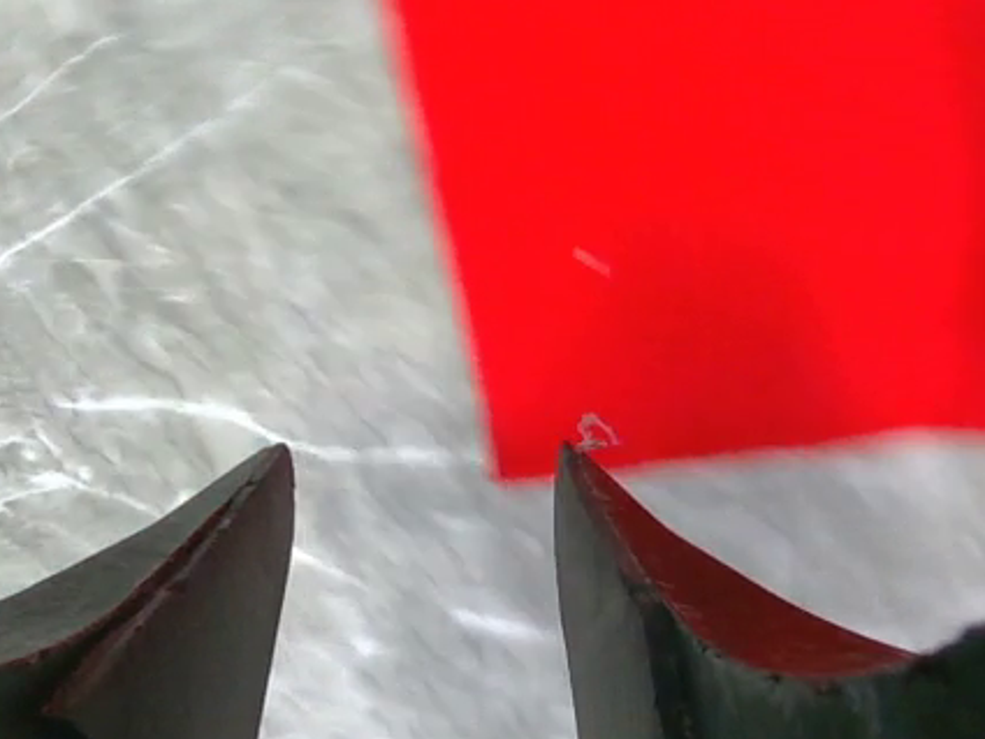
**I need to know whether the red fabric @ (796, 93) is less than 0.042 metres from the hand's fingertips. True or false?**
false

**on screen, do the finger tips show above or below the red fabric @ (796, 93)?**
below

